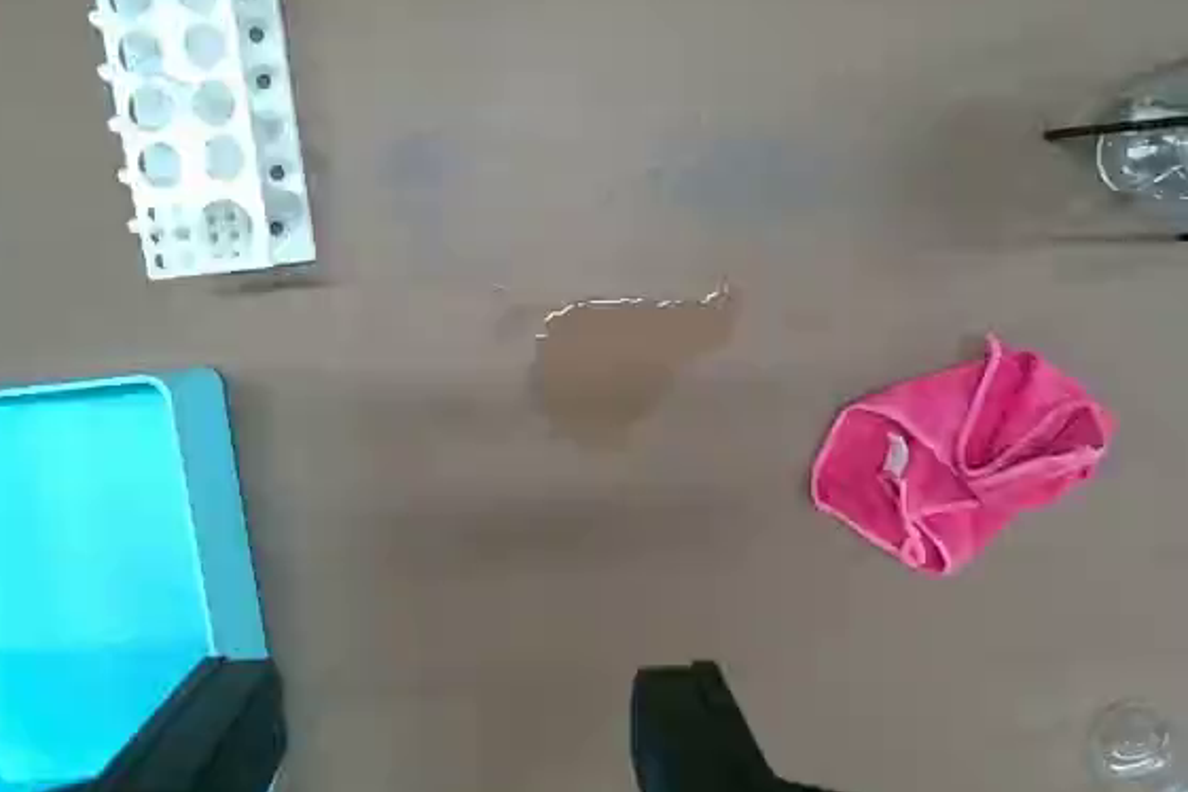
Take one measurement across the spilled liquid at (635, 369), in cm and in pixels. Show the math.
Actual size: about 7.9 cm
Edges: (627, 299), (641, 417)
Size in pixels = sqrt((641 - 627)^2 + (417 - 299)^2) = 119 px
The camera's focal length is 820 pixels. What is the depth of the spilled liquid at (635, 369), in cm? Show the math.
Depth = focal length * actual size / size in pixels = 820 * 7.9 / 119 = 54.4 cm
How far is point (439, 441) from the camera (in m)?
0.56
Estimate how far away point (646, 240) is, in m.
0.53
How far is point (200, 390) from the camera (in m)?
0.51
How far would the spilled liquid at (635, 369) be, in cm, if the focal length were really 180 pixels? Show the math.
Depth = focal length * actual size / size in pixels = 180 * 7.9 / 119 = 11.9 cm
